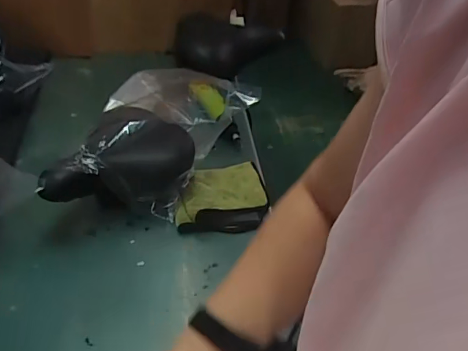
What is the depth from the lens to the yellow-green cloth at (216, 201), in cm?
76.4
